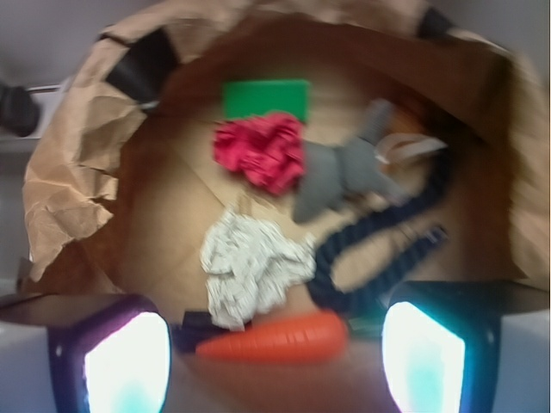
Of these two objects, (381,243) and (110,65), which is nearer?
(110,65)

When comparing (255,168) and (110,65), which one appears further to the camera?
(255,168)

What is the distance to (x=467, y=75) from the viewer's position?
0.449 feet

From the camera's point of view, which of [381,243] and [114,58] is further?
[381,243]

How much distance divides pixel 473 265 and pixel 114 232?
0.257 meters

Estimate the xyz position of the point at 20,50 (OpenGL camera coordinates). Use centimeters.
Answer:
(-21.6, 14.4, -22.5)

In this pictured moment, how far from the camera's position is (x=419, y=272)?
19.4cm

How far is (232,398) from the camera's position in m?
0.191

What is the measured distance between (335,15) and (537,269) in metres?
0.162

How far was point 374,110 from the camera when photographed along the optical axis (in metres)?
0.182

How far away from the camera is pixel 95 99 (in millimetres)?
124

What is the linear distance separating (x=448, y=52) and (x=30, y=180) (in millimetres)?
214

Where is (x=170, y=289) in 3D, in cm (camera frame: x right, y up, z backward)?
(-6.7, -5.8, -20.8)

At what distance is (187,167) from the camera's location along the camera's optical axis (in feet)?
0.732

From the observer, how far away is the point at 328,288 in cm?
19.2

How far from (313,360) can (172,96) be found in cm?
22.0

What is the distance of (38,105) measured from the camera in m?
0.259

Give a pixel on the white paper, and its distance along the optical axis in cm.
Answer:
(250,267), 17.8 cm
